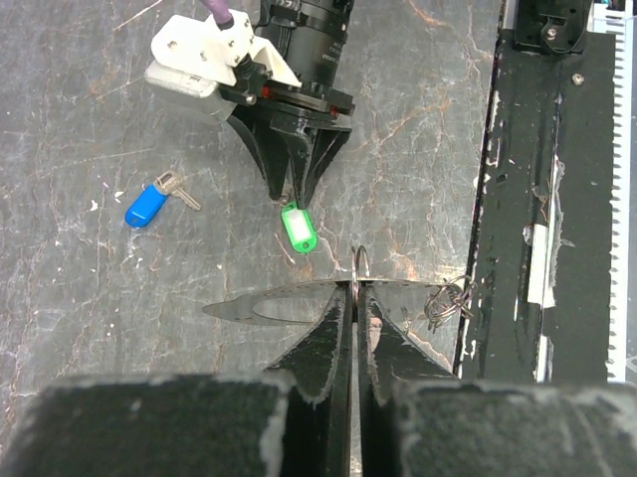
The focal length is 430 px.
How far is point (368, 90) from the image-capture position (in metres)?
0.424

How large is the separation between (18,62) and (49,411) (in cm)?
58.8

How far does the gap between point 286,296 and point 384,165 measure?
15.0cm

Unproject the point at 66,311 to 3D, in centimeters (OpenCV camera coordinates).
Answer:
(-21.9, 6.4, 39.7)

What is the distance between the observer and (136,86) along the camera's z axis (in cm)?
46.4

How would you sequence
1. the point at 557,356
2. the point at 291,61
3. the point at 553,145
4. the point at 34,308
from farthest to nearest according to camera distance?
the point at 34,308 → the point at 553,145 → the point at 557,356 → the point at 291,61

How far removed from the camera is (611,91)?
384mm

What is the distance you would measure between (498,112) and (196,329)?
1.111 feet

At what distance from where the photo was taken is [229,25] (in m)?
0.204

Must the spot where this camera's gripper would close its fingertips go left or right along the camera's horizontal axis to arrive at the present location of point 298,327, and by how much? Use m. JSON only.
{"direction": "left", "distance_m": 0.029}

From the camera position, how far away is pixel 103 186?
432mm

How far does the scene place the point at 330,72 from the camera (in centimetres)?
29.6

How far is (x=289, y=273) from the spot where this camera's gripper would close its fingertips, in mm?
233

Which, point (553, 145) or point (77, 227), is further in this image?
point (77, 227)

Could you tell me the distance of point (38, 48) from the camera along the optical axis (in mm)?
499

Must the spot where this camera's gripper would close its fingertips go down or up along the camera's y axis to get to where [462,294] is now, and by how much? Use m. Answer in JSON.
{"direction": "down", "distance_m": 0.027}

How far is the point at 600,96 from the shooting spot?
38.4 cm

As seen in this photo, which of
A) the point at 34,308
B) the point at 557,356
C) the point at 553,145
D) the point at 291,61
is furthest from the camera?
the point at 34,308

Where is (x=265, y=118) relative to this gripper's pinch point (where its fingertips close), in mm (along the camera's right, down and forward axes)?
(-48, -100, 147)

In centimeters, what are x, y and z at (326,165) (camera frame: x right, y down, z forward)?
(0.8, -6.2, 36.8)

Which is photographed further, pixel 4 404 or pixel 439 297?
pixel 4 404

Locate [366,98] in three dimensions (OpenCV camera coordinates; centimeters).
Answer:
(4.8, -13.8, 42.2)

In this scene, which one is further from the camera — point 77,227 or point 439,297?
point 77,227

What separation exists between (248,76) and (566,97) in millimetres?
323

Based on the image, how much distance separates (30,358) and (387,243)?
1.051 ft

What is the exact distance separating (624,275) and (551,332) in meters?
0.081

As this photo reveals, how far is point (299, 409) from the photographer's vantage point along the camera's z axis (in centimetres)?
4.0
